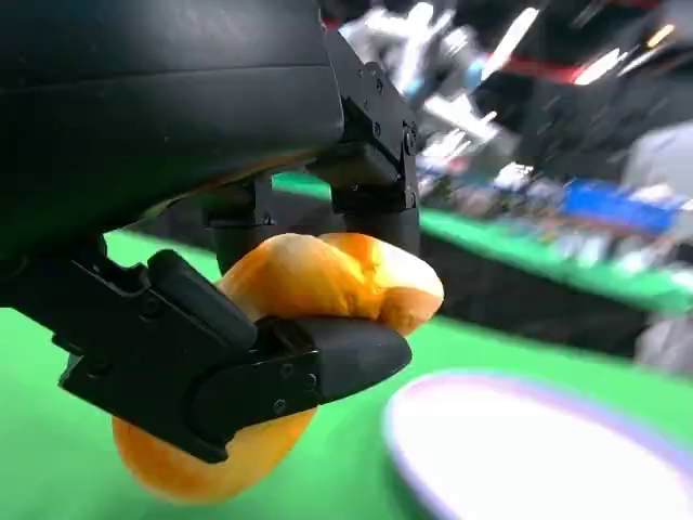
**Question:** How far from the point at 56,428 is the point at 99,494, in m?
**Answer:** 0.052

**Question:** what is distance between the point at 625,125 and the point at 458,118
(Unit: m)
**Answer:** 1.790

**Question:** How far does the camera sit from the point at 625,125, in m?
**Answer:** 2.755

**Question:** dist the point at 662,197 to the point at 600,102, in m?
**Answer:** 2.275

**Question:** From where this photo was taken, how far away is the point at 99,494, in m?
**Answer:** 0.171

